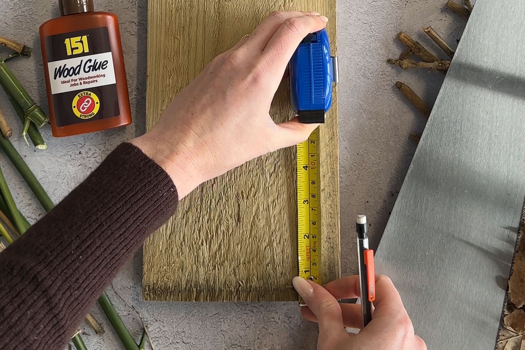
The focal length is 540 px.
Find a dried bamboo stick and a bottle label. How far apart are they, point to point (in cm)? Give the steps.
Dried bamboo stick: at (420, 64), depth ≈ 41.5 cm
Bottle label: at (82, 76), depth ≈ 39.5 cm
Offset across the image ≈ 25.6 cm
Depth offset = 41.5 - 39.5 = 2.0 cm
Total distance = √(offset across the image² + depth offset²) = √(25.6² + 2.0²) = 25.7 cm
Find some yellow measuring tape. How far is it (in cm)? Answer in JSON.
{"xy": [308, 209], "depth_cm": 39.8}
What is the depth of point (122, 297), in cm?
42.5
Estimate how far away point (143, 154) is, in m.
0.33
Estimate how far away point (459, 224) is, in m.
0.40
